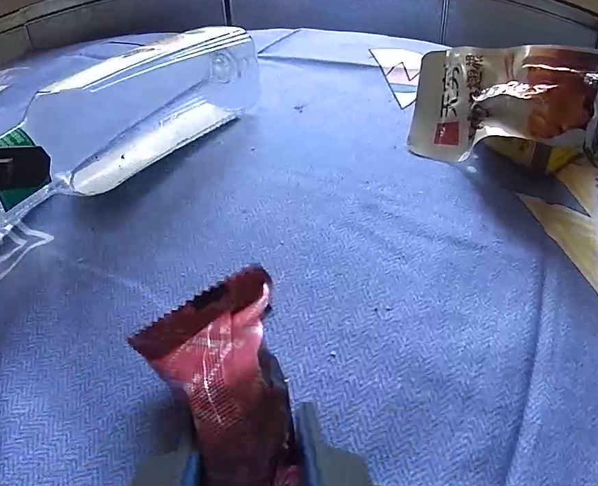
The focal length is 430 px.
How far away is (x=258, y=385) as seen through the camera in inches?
3.97

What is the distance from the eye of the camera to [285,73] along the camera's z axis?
1.081 feet

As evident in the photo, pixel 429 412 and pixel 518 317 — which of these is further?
pixel 518 317

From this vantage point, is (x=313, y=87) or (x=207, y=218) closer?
(x=207, y=218)

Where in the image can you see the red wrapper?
(230, 379)

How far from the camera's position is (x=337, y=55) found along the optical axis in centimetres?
35.6

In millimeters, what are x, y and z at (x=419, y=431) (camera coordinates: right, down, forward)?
(39, 57, 119)

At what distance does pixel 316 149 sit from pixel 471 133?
0.292ft

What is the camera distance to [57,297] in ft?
0.536

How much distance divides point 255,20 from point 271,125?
514mm

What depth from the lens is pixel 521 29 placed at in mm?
674

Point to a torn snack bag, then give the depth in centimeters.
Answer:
(502, 103), 20.2 centimeters

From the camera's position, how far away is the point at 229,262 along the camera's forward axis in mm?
174

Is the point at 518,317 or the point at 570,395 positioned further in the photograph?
the point at 518,317

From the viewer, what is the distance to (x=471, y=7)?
2.147ft

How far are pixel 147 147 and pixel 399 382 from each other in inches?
6.99

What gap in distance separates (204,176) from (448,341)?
14.8 cm

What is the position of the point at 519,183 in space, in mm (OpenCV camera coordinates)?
(123, -38, 213)

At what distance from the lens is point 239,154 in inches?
9.33
